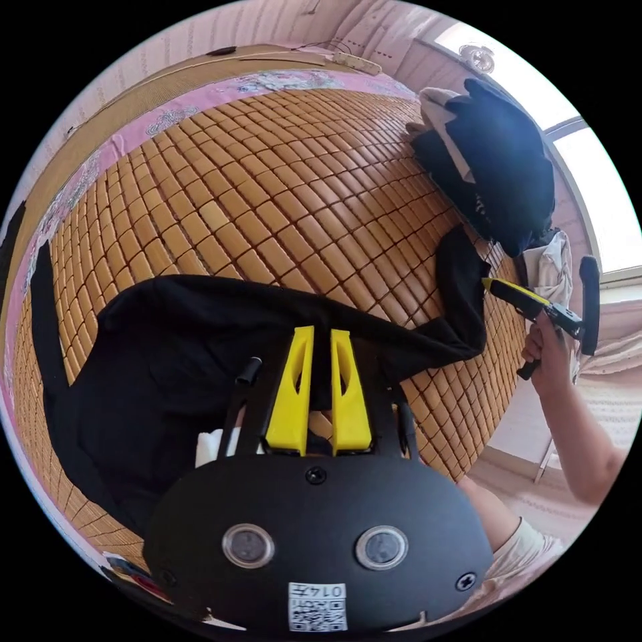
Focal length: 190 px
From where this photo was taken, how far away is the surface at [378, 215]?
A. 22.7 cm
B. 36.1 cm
A
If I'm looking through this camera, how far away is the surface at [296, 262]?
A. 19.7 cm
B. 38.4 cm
A
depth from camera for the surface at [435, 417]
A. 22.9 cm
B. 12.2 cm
A
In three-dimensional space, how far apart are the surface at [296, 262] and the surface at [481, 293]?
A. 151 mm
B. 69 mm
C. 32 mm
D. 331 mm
D
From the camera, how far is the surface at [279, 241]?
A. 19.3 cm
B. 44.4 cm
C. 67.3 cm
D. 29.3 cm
A
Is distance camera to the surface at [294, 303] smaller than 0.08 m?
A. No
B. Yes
A
